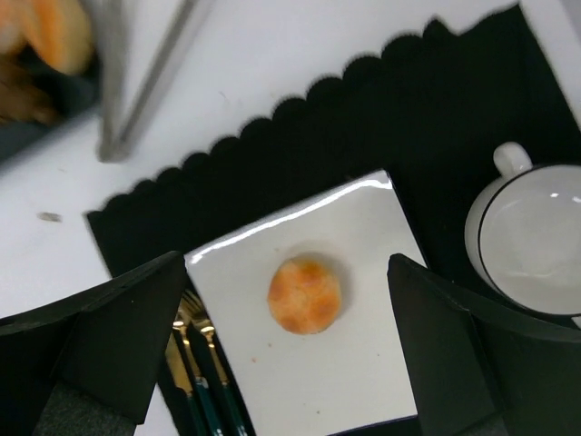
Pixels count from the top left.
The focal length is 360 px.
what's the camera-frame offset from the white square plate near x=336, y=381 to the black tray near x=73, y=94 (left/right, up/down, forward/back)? Left 28.9 centimeters; up 29.2 centimeters; forward 6.5 centimeters
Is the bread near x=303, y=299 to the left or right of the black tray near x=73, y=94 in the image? Right
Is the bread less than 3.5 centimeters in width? No
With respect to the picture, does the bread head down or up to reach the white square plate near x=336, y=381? Down
